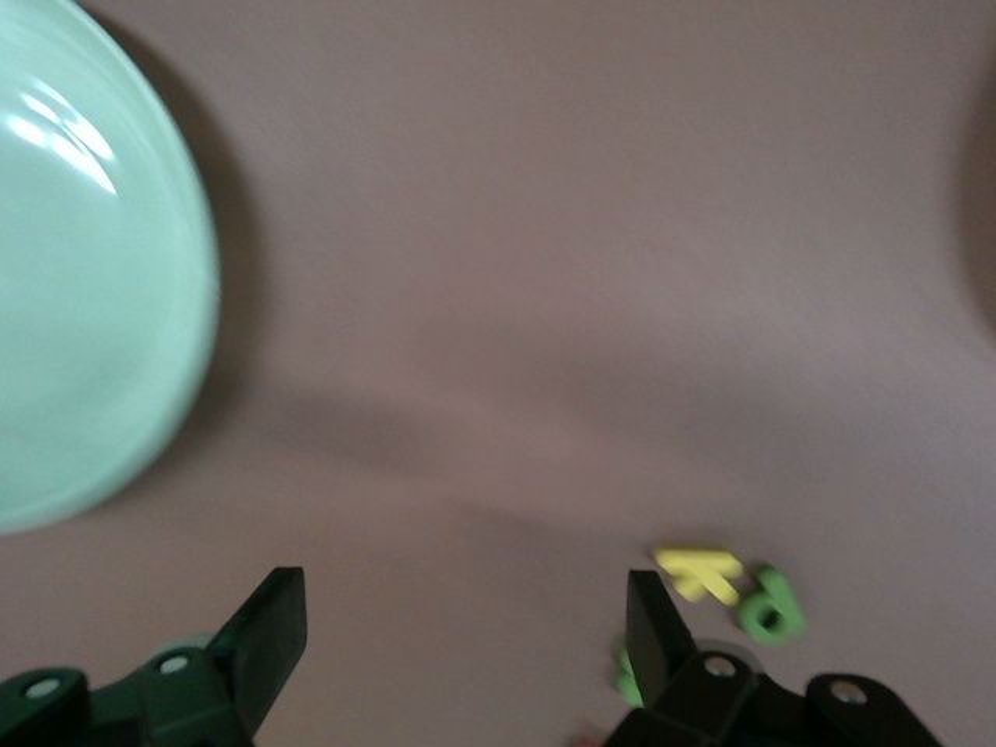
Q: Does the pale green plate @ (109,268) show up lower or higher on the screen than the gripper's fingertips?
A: higher
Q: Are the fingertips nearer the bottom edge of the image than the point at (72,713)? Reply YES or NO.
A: NO
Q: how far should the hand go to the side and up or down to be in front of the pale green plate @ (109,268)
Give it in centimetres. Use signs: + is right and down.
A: [-13.6, -9.8]
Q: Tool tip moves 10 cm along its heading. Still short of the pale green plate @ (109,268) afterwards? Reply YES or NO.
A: NO
